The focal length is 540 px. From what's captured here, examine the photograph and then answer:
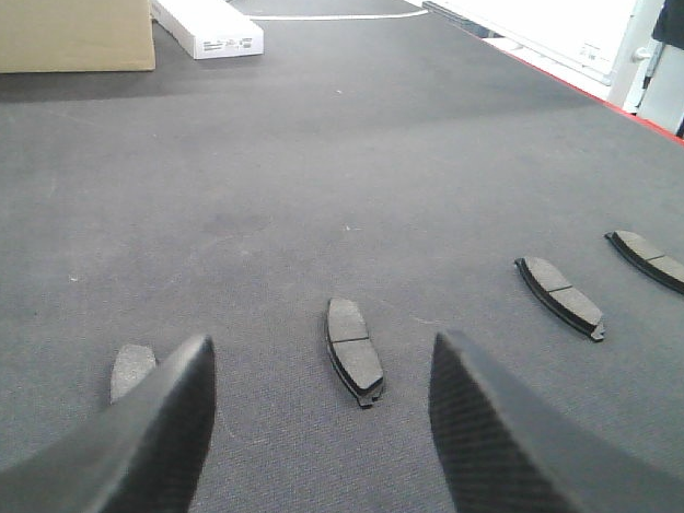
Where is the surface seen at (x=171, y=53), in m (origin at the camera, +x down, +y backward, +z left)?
(-0.388, -1.011, 0.325)

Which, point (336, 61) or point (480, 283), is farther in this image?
point (336, 61)

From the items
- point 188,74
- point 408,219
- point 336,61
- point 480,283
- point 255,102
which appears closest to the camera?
point 480,283

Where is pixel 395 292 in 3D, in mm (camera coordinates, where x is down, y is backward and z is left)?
(35, -520, -51)

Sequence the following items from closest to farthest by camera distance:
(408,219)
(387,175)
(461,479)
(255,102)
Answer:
(461,479) < (408,219) < (387,175) < (255,102)

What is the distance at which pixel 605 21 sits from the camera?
1.008 meters

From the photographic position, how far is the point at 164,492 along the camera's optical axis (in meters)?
0.089

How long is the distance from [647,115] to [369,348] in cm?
83.3

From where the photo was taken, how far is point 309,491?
1.180ft

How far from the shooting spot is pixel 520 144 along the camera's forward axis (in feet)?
2.683

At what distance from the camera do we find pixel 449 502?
364 mm

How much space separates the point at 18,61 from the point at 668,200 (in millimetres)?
982

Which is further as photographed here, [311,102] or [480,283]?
[311,102]

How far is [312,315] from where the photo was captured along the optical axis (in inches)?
19.08

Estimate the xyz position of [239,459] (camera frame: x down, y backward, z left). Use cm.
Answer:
(13.7, -37.1, 7.0)

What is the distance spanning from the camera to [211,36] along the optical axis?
0.989 metres

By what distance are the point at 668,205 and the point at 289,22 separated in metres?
0.915

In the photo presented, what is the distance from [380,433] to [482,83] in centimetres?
81.7

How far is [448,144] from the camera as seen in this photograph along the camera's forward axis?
79.6 cm

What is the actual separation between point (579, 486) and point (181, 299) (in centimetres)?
45.0

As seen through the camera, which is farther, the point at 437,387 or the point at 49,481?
the point at 437,387

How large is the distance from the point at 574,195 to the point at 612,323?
241 millimetres

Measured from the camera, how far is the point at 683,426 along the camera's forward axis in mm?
431
